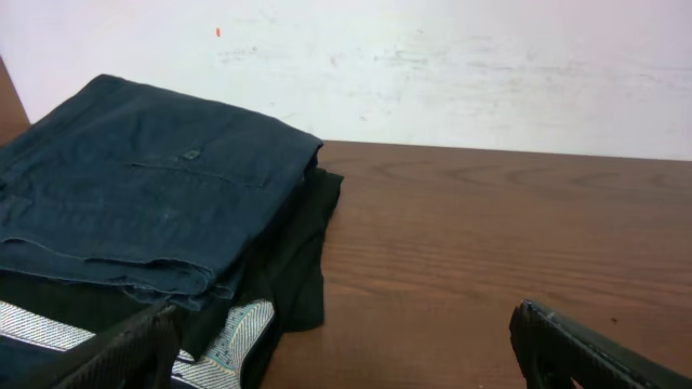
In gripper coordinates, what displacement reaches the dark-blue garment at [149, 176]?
153 millimeters to the left; 34 millimeters down; 178 millimeters forward
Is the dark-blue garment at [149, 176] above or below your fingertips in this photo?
Above
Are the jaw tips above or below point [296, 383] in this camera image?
Above
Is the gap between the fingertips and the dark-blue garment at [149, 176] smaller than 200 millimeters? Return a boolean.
False
